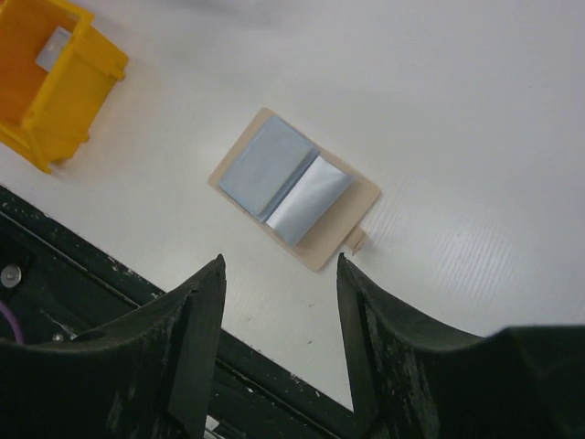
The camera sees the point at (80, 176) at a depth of 436 millimetres.
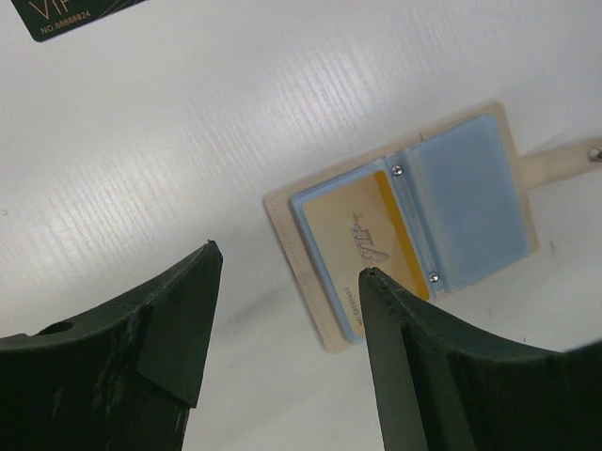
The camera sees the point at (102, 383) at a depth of 66 millimetres.
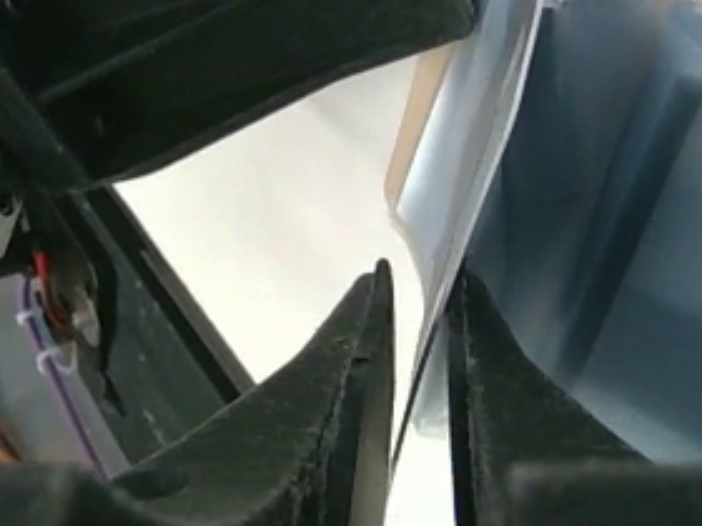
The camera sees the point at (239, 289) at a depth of 341 millimetres.
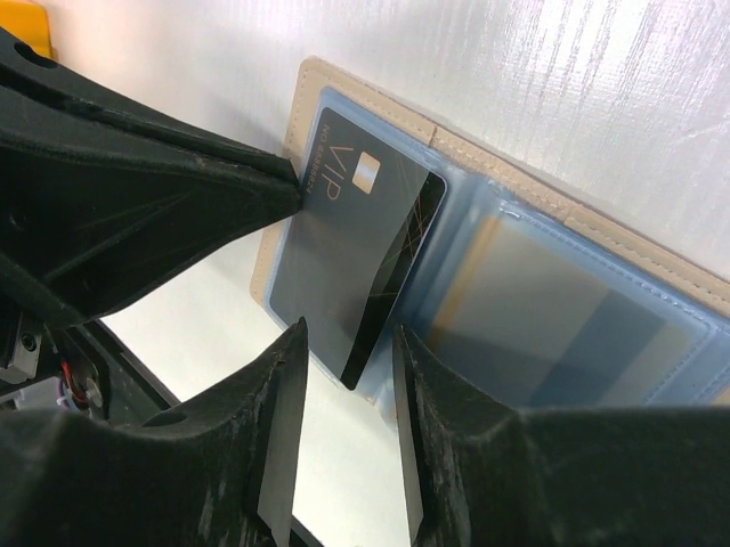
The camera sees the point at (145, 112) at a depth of 132 millimetres.
